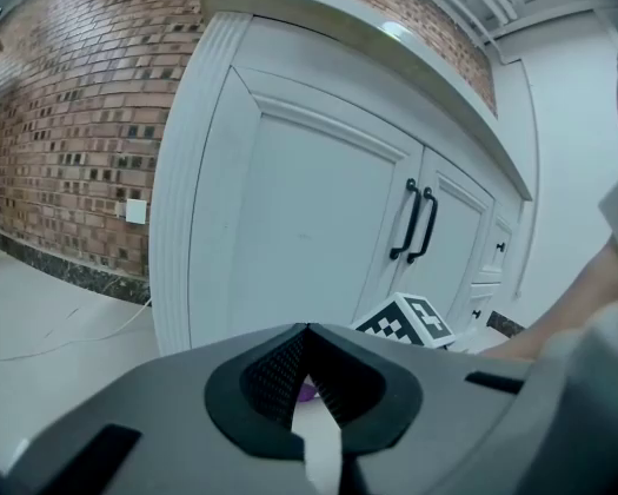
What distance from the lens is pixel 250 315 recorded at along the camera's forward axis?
0.223 metres

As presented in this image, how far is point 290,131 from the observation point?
0.177m

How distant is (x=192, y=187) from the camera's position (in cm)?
16.1

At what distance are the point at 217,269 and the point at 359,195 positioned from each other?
7.83 inches

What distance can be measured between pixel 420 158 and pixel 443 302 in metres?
0.319

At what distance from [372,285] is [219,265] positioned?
8.51 inches

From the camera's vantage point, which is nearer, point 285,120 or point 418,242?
point 285,120

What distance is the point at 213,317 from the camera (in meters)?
0.207

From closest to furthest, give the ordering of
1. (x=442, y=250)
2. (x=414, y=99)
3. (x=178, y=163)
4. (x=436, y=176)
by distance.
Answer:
1. (x=178, y=163)
2. (x=414, y=99)
3. (x=436, y=176)
4. (x=442, y=250)

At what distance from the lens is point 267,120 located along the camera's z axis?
166 millimetres

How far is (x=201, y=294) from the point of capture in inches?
7.63

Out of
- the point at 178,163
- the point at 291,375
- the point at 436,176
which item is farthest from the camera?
the point at 436,176

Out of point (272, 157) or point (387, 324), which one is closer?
point (387, 324)

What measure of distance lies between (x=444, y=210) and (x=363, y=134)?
0.677 ft

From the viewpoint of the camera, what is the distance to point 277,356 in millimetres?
77

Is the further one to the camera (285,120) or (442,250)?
(442,250)

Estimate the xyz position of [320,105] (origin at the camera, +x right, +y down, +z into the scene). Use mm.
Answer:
(15, -165, 173)

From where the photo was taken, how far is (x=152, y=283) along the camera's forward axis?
173 millimetres

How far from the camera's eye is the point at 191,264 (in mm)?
181

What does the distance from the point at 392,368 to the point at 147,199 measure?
78.7cm

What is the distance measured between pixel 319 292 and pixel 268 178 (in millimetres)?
162

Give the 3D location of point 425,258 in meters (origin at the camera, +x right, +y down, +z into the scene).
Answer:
(0.209, 0.022, 0.288)

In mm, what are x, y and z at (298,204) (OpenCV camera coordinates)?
(-12, -50, 203)
